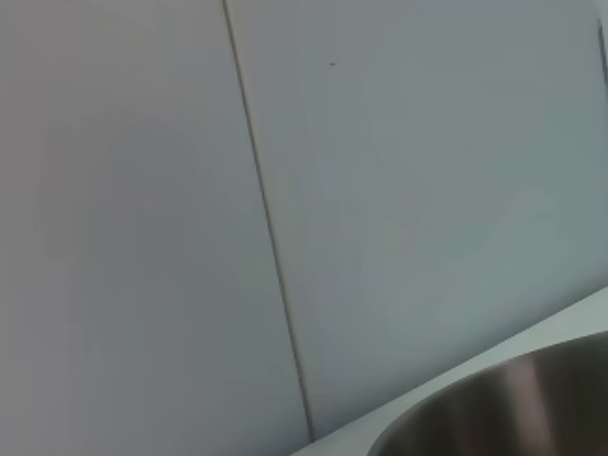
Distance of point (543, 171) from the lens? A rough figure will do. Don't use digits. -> Eight hundred seventeen millimetres
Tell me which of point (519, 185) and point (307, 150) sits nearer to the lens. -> Point (307, 150)
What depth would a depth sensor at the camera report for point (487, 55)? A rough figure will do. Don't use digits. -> Seven hundred seventy-one millimetres
